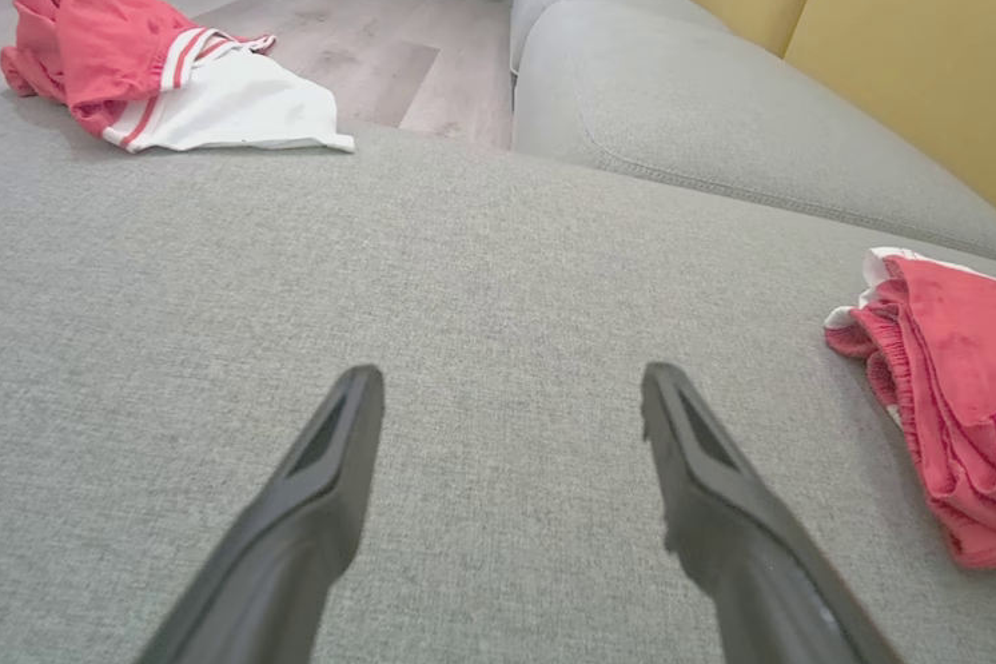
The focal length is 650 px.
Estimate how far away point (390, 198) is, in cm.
34.2
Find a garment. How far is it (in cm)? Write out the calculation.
Pixel: (162, 84)
Opposite edges: (18, 14), (315, 143)
Apparent size = √((315 - 18)² + (143 - 14)²) = 324 px
Real size ≈ 17.0 cm
Distance from the camera = focal length · real size / apparent size = 650 · 17.0 / 324 = 34.1 cm
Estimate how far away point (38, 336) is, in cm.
21.6
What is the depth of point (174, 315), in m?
0.236
